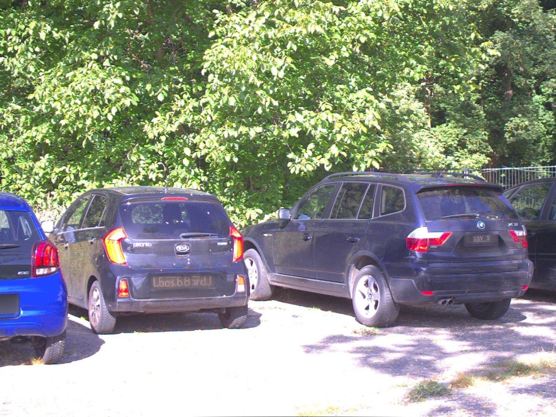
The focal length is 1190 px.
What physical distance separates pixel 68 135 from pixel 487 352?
12049 mm

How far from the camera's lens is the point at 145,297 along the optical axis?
1163 centimetres

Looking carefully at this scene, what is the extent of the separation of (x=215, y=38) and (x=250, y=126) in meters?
2.51

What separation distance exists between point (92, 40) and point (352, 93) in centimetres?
460

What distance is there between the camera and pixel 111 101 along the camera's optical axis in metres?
19.8

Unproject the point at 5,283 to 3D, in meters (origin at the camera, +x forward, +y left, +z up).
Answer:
(9.56, 2.18, -0.60)

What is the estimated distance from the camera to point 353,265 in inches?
526

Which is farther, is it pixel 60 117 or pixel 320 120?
pixel 60 117

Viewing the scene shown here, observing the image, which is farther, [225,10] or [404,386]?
[225,10]

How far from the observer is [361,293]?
43.6 feet

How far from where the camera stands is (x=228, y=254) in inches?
473

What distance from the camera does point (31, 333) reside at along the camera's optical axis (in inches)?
378

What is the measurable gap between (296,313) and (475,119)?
23.3m

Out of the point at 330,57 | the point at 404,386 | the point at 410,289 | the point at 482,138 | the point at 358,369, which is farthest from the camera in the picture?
the point at 482,138

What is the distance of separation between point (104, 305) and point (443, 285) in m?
3.46

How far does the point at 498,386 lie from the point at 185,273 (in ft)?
11.8

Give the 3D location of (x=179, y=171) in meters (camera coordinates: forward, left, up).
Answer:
(22.07, 1.82, 0.67)

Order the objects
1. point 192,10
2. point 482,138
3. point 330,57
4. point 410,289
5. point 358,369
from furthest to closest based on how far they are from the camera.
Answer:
point 482,138, point 192,10, point 330,57, point 410,289, point 358,369

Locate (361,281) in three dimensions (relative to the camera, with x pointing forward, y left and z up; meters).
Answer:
(13.23, -0.92, -0.81)

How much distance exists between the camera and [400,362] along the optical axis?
34.6 ft

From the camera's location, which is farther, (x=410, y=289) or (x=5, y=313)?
(x=410, y=289)

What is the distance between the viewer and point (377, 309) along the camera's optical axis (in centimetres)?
1304

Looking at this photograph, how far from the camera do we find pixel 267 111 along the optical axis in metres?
18.7
